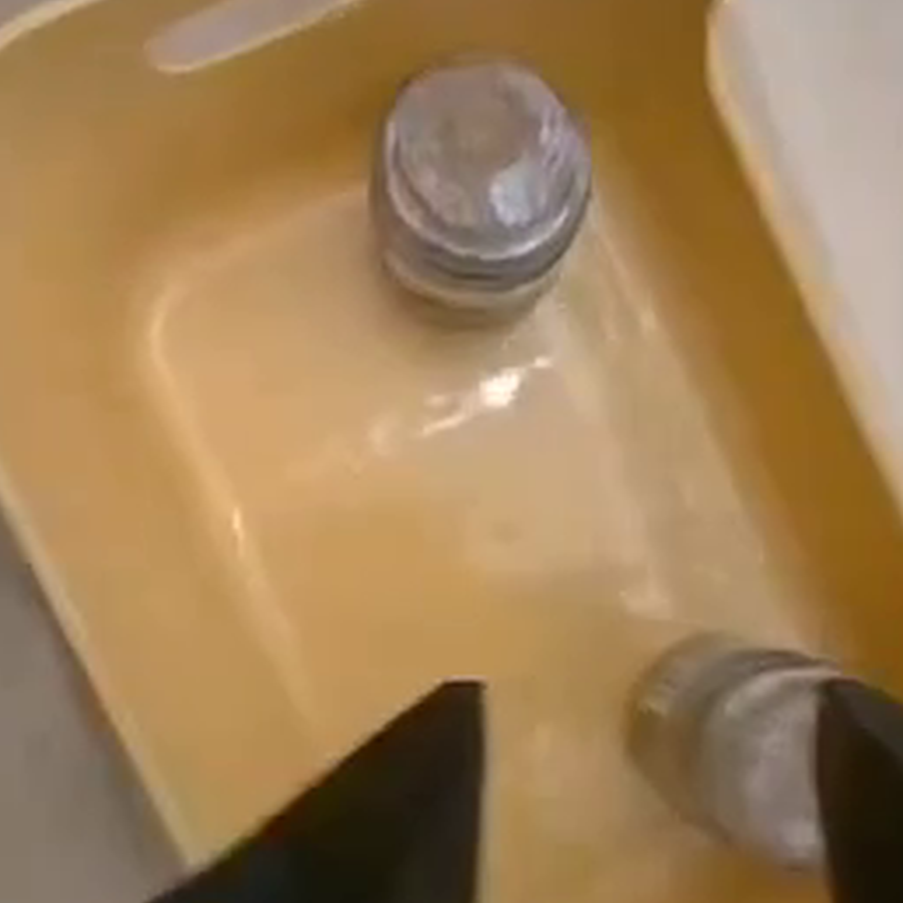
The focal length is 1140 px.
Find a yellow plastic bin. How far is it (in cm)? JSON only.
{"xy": [351, 502], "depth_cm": 24.4}
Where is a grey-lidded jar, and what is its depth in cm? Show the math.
Pixel: (484, 148)
Edge pixels: (372, 194), (589, 194)
Size in the image = 589 − 372 = 217 px
Physical size ≈ 3.7 cm
Depth = focal length × physical size ÷ size in the image = 1140 × 3.7 ÷ 217 = 19.4 cm
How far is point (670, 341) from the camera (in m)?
0.252
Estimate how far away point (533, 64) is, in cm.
22.3
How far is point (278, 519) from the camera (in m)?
0.242
